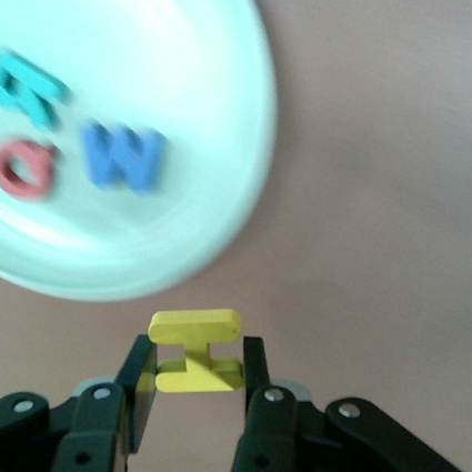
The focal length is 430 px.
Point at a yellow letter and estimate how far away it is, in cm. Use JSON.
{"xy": [193, 350], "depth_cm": 14.8}
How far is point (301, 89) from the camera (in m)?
0.195
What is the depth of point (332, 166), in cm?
20.7
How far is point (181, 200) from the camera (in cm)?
21.9
